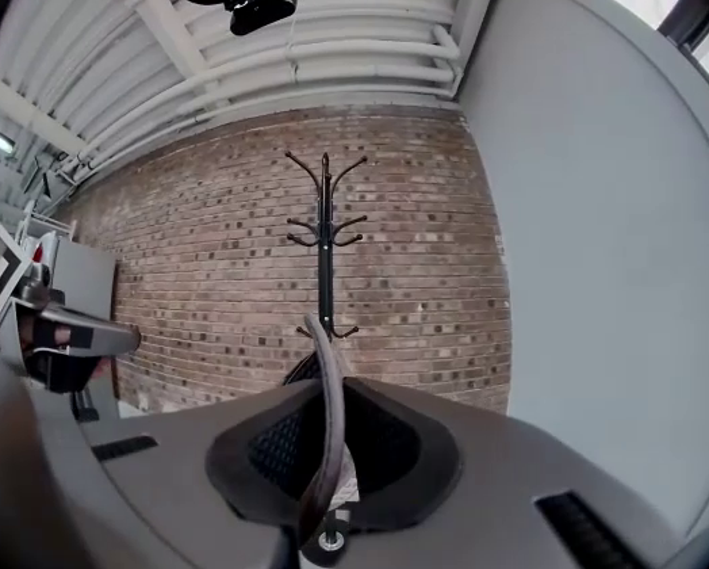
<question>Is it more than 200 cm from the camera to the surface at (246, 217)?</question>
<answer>Nope.</answer>
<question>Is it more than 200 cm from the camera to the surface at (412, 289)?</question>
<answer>Nope.</answer>
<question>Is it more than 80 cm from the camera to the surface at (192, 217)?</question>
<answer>Yep.</answer>
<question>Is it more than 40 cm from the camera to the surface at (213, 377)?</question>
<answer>Yep.</answer>
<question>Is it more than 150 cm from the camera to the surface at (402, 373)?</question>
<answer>Nope.</answer>
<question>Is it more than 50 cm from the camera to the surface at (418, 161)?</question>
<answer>Yep.</answer>
